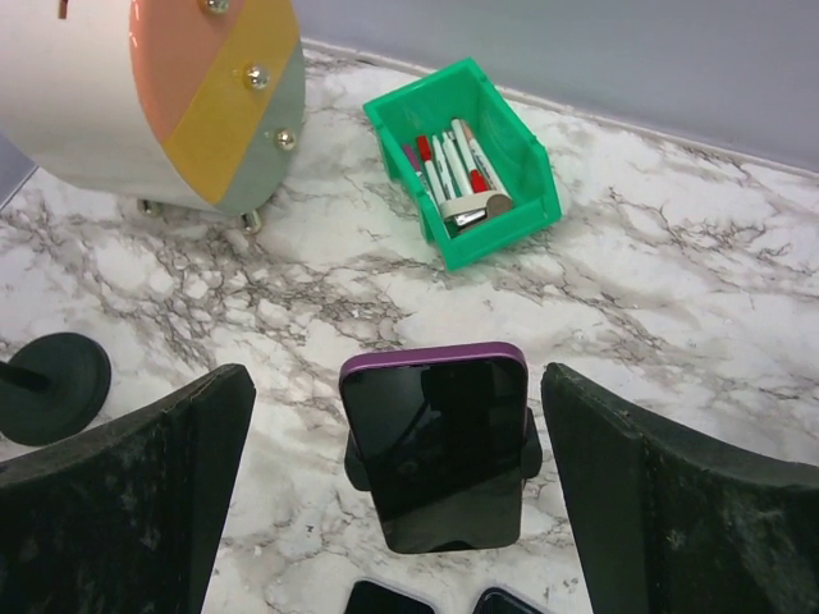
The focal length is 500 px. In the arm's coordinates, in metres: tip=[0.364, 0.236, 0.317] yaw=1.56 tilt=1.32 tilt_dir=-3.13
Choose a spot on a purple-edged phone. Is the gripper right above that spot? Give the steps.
Purple-edged phone: pixel (437, 416)
Spot straight below the gripper: (411, 415)
Gap right in the picture ~ 0.009 m
Gap up in the picture ~ 0.000 m
Picture right, in the arm's axes = (cos(yaw), sin(yaw)) = (cos(1.56), sin(1.56)) = (0.011, 1.000)
Picture up, in the arm's axes = (-sin(yaw), cos(yaw)) = (-1.000, 0.011)
Move = gap right * picture right + gap up * picture up = 0.009 * (0.011, 1.000) + 0.000 * (-1.000, 0.011) = (0.000, 0.009) m
Goal = tip + move = (0.364, 0.236) + (0.000, 0.009) = (0.364, 0.245) m
Distance to move = sqrt(0.000**2 + 0.009**2) = 0.009 m
Lined up (within 0.02 m)? 0.009 < 0.02, so yes
